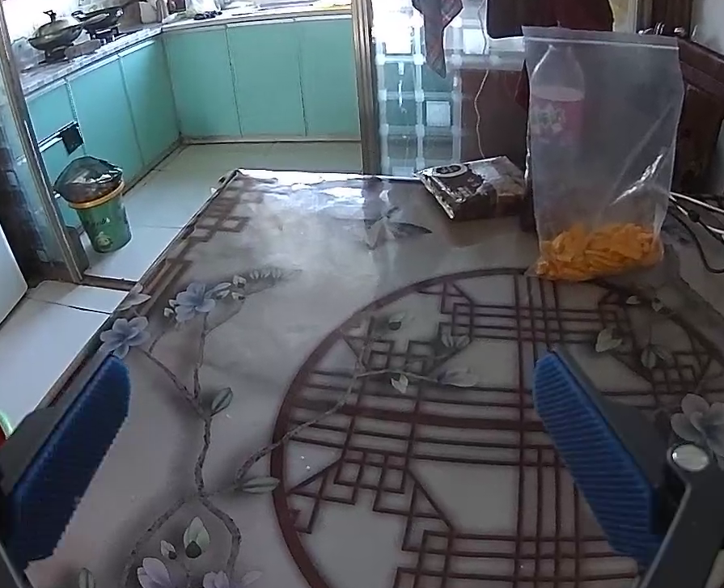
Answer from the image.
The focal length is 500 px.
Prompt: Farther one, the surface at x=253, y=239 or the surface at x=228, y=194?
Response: My answer is the surface at x=228, y=194.

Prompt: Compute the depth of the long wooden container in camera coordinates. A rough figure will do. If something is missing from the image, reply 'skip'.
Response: skip

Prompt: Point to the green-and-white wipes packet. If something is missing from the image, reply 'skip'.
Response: skip

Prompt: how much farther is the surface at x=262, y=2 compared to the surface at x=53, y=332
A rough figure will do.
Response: Just about 986mm.

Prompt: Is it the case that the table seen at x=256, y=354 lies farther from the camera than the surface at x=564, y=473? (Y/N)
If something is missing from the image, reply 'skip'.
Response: Y

